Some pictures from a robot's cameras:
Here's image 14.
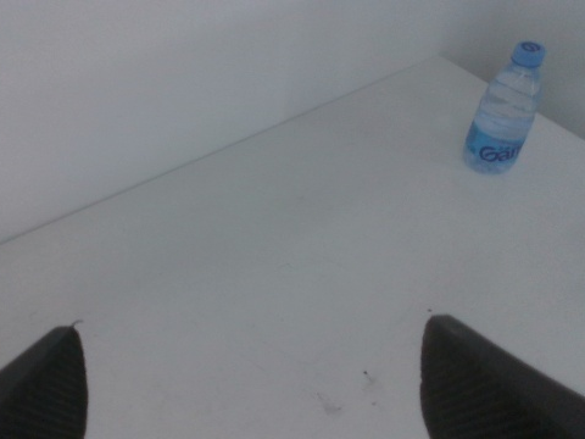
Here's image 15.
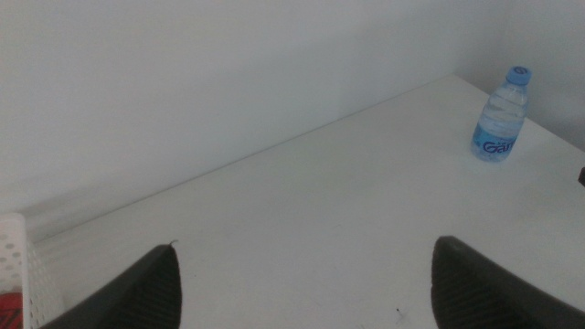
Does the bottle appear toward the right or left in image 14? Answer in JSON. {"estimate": "right"}
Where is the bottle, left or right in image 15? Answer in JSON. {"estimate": "right"}
